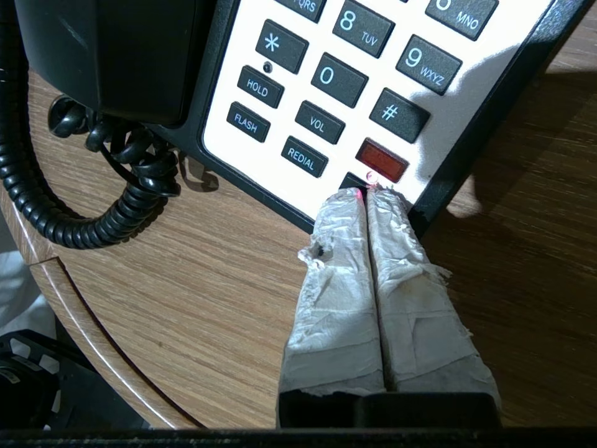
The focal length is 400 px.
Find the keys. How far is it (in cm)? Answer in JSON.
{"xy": [336, 81], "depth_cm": 10.8}
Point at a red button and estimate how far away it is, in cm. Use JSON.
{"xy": [382, 161], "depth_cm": 11.3}
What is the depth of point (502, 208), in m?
0.130
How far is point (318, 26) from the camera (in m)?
0.104
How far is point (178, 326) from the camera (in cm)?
19.6
